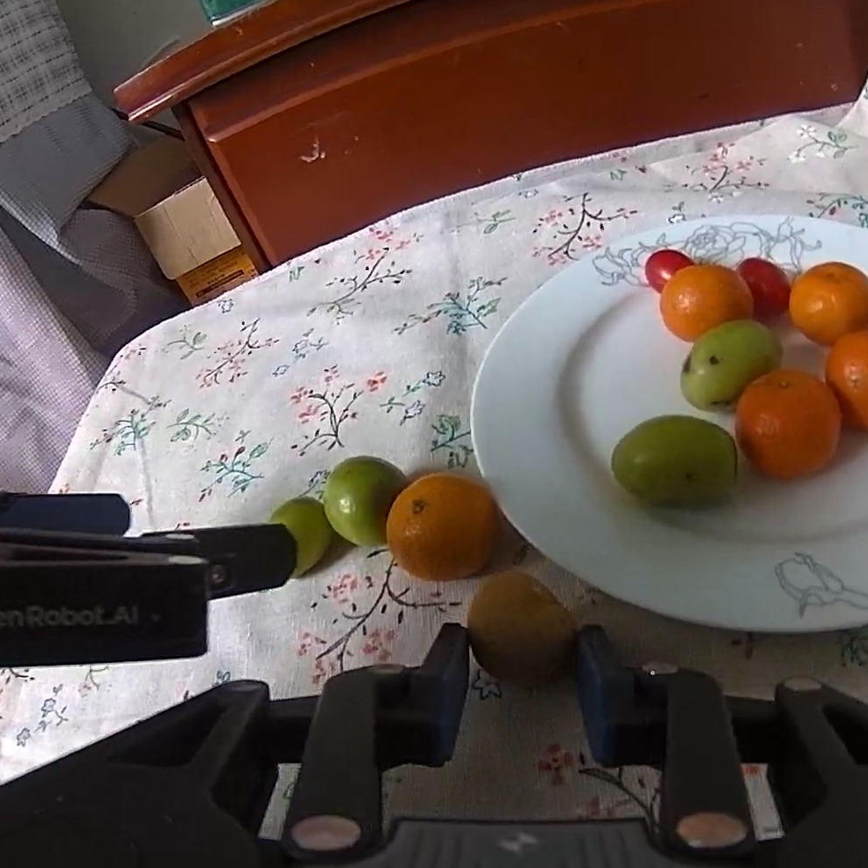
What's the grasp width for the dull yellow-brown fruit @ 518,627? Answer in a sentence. The physical width of the dull yellow-brown fruit @ 518,627 comes out to 3 cm.
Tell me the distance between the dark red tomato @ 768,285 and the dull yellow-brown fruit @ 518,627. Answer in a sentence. The Euclidean distance from the dark red tomato @ 768,285 to the dull yellow-brown fruit @ 518,627 measures 16 cm.
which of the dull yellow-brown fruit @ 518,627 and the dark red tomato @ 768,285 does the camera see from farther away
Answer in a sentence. As for the dull yellow-brown fruit @ 518,627 and the dark red tomato @ 768,285, the farther away is the dark red tomato.
